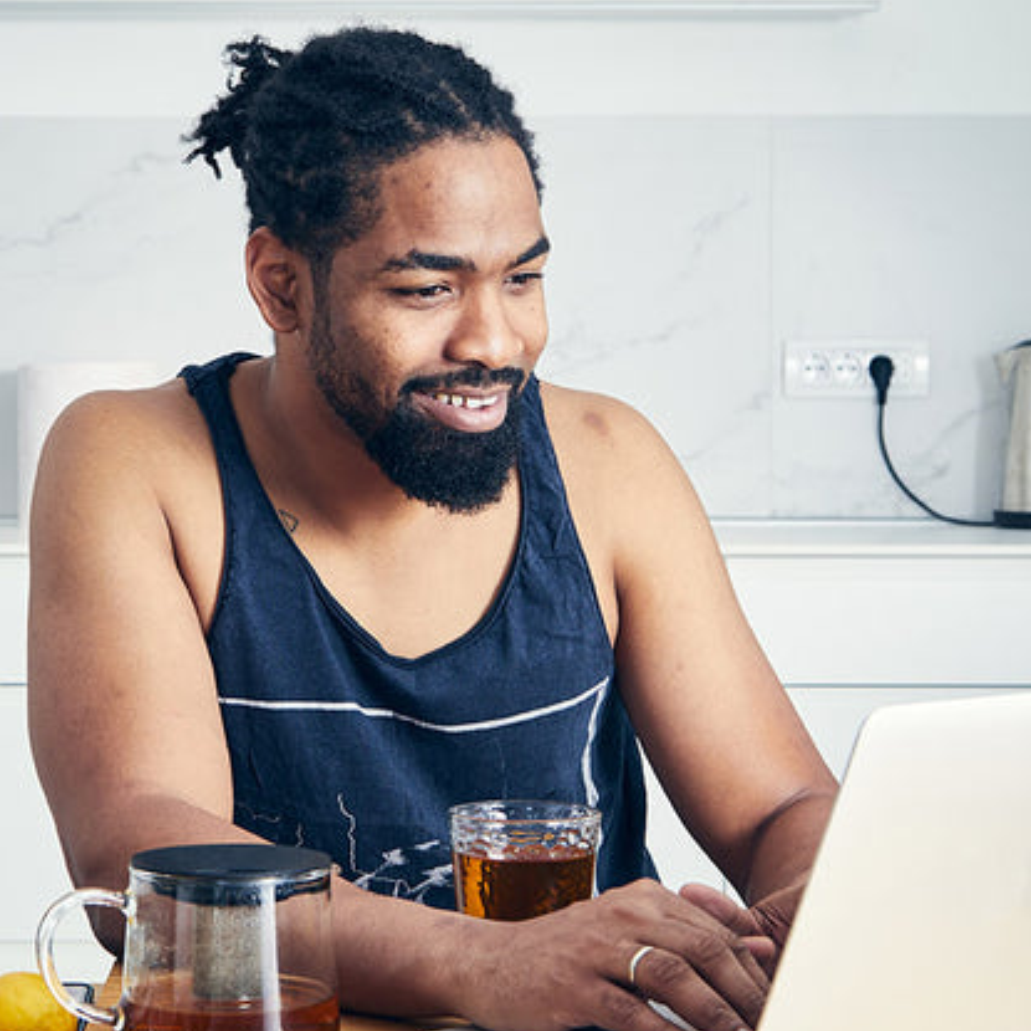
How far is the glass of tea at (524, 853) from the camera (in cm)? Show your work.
Opposite edges: (451, 860), (597, 860)
Actual span: about 8.8 cm
Apparent span = 597 - 451 = 146 px
Focal length: about 2150 px
Distance = focal length * actual span / apparent span = 2150 * 8.8 / 146 = 129.6 cm
